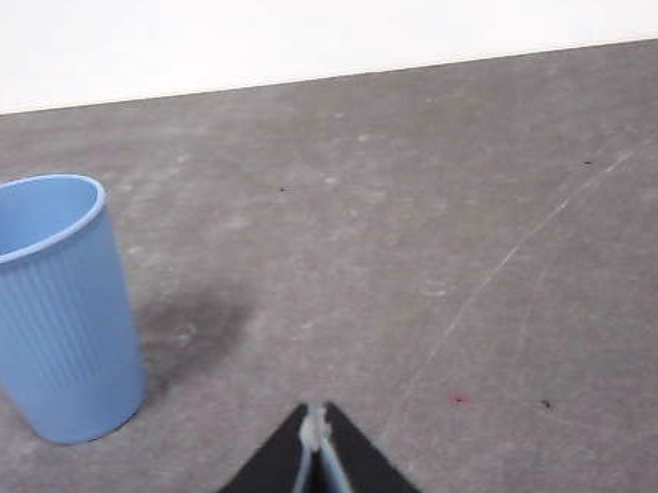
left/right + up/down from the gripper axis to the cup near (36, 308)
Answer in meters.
To line the gripper up with the cup near (36, 308) in its own frame, it should move 0.111 m left and 0.033 m down.
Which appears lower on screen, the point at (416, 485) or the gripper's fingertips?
The point at (416, 485) is lower in the 2D image.
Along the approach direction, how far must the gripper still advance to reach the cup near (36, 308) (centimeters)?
Along the gripper's pointing direction, the cup near (36, 308) lies ahead of the fingertips by 13.4 cm.
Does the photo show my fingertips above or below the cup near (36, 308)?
The fingertips appear below the cup near (36, 308) in the photo.
